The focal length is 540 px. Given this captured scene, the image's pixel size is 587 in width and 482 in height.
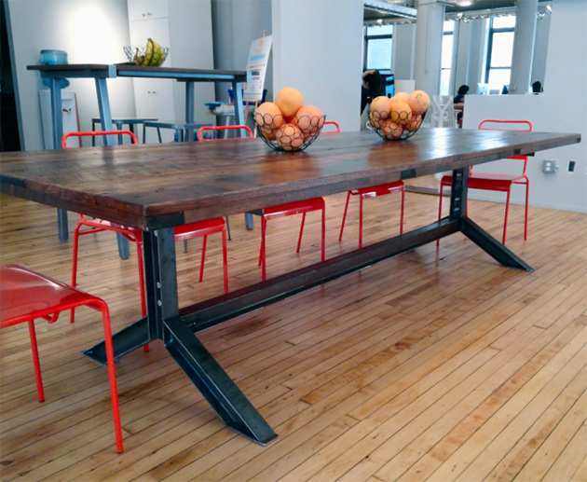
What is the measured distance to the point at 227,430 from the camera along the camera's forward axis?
1.61 metres

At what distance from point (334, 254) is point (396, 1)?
1145 cm

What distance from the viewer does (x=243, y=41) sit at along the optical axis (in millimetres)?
7152

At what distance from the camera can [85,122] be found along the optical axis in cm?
740

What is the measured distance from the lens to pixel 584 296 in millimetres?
2682

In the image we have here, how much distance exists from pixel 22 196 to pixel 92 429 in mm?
718

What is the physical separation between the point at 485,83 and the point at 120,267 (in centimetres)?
1508

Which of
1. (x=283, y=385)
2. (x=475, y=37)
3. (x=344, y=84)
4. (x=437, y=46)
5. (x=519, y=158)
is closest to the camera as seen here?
(x=283, y=385)

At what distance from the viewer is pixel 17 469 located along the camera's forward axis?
55.7 inches

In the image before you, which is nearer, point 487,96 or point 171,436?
point 171,436

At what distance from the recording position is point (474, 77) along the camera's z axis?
1563 cm

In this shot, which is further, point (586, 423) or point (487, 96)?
point (487, 96)

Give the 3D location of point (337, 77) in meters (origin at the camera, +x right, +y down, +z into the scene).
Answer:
(0.50, -1.83, 6.04)

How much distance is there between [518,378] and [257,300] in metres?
0.96

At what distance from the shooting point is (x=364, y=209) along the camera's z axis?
479 centimetres

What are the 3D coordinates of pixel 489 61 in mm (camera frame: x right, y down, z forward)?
(5706, -5232, 15680)

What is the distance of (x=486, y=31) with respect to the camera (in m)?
15.3

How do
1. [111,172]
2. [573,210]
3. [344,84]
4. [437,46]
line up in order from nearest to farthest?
[111,172] → [573,210] → [344,84] → [437,46]

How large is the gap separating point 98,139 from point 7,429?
6333mm

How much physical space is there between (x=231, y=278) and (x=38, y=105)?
514 centimetres

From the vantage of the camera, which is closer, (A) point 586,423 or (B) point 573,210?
(A) point 586,423

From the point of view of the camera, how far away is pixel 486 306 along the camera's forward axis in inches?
100

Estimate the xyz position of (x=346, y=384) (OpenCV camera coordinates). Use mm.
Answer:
(181, 493, 1851)
